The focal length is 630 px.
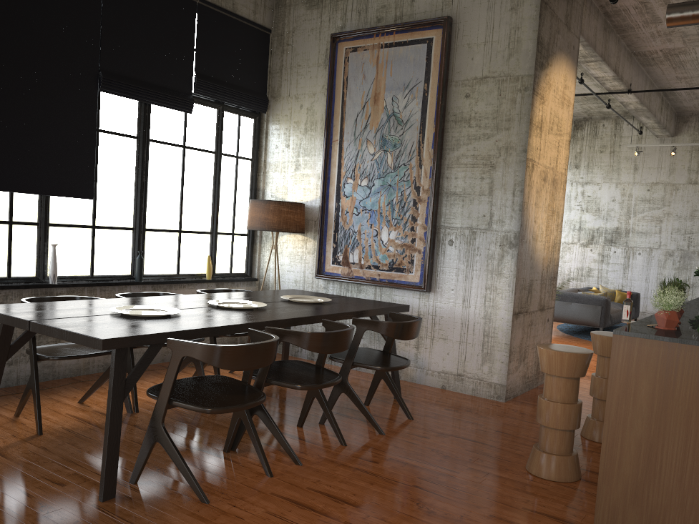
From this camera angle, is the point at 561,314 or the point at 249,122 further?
the point at 561,314

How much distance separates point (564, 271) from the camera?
690 inches

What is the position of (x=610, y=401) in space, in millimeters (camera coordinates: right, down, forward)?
(1560, 834, 3778)

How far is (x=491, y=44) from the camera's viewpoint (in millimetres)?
6990

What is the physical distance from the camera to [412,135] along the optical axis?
7.47m

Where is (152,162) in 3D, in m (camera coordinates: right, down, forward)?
(-2.30, -1.16, 7.43)

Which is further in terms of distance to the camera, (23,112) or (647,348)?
(23,112)

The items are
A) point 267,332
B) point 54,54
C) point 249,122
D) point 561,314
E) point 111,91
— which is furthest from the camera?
point 561,314

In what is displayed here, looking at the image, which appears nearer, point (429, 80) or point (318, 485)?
point (318, 485)

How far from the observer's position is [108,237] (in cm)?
702

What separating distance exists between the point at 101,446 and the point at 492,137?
4.94 metres

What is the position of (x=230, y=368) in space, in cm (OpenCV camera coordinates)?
(-74, 66, 389)

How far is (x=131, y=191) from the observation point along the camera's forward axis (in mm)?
7215

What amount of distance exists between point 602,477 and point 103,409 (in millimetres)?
4138

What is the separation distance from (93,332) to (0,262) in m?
2.81

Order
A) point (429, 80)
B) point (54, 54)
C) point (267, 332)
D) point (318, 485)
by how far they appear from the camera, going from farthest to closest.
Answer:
point (429, 80) > point (54, 54) > point (267, 332) > point (318, 485)

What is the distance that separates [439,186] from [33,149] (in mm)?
4270

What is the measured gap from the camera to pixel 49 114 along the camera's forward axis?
627 centimetres

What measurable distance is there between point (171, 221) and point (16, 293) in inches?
81.9

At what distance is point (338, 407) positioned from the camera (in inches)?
244

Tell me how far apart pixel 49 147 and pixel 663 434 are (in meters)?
5.87

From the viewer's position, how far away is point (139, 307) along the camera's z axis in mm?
5047

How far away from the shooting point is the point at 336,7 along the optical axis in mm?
8168
